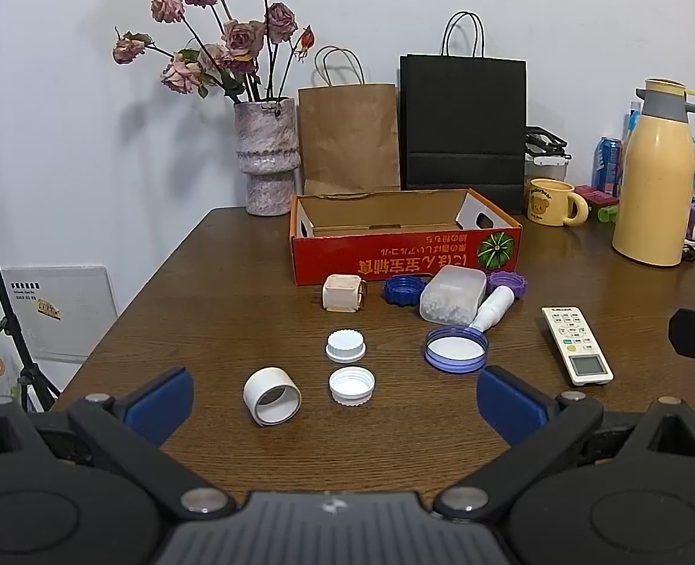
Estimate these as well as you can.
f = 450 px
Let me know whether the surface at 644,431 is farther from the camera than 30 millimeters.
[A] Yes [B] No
[A]
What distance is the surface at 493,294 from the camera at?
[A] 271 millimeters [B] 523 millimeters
[B]
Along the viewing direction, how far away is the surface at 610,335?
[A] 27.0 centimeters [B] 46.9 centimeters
[B]
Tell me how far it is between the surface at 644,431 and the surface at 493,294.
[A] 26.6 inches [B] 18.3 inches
[B]
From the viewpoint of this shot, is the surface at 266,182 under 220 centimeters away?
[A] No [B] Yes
[B]
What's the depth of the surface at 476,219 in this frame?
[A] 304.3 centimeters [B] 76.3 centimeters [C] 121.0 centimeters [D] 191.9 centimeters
[B]
